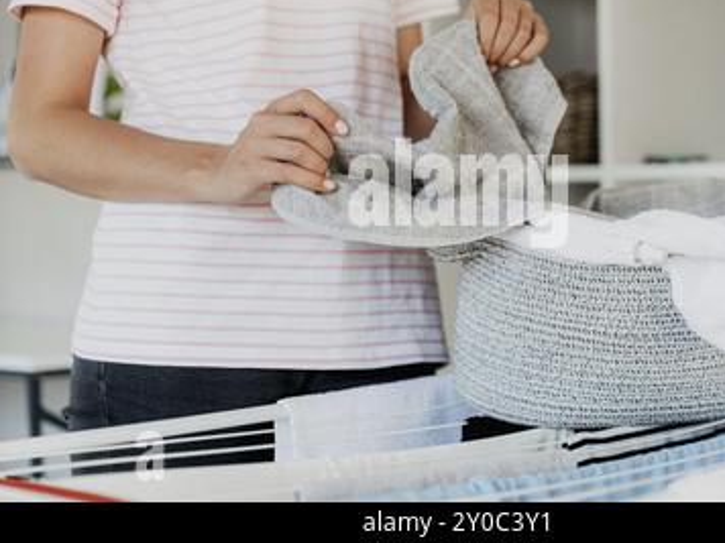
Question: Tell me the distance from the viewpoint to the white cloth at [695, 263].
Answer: around 1.82 metres

